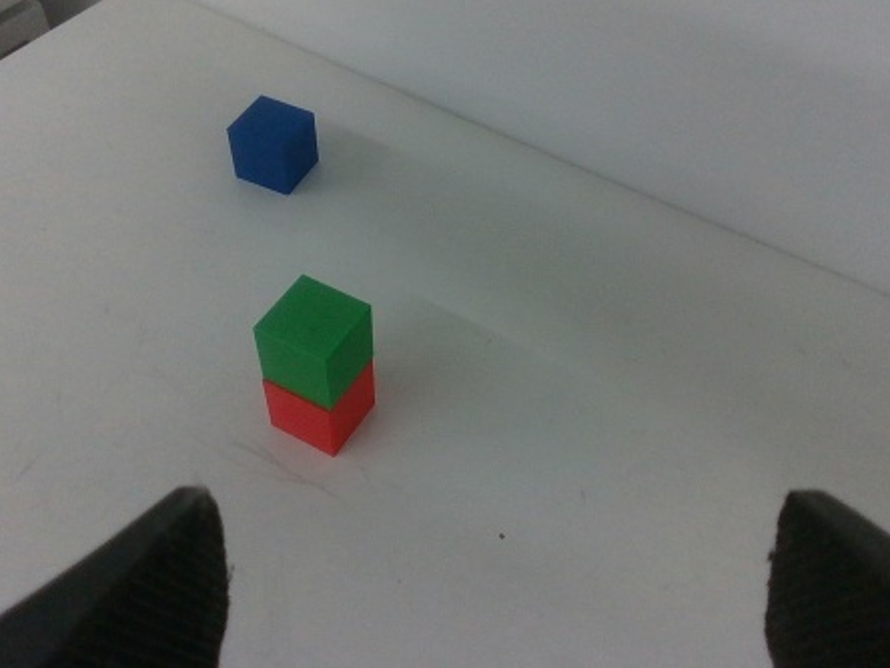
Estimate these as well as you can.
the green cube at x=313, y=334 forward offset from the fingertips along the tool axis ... 0.38 m.
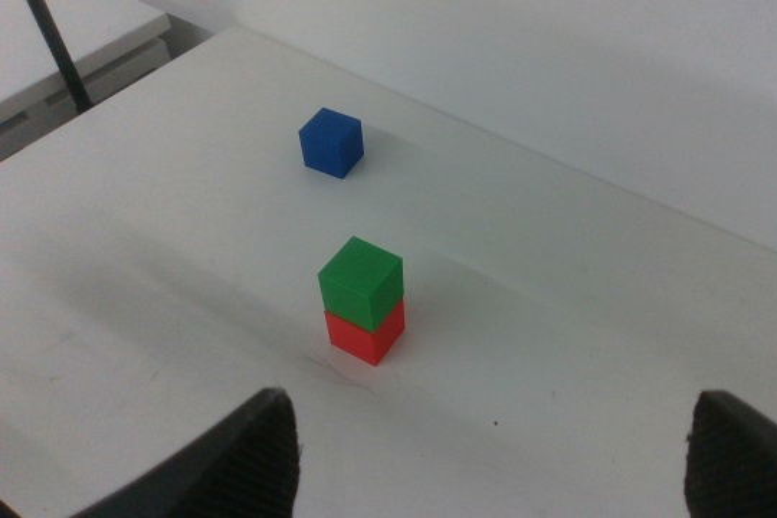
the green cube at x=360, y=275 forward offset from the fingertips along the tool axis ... 0.38 m.
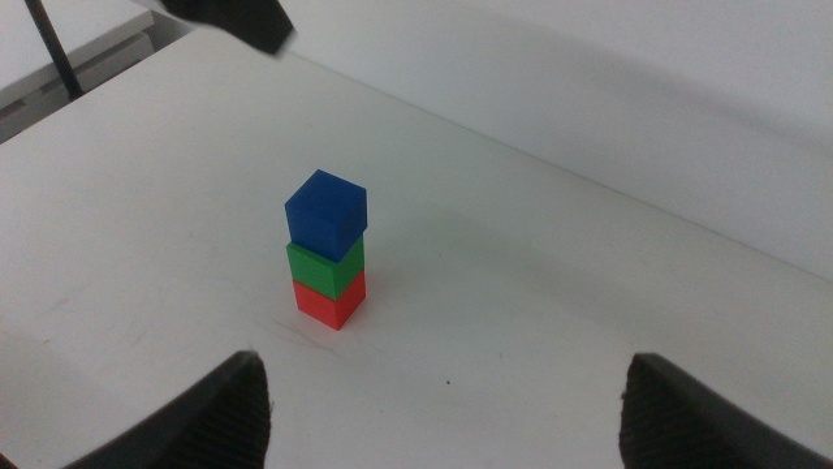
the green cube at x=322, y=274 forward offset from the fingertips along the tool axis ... 0.38 m.
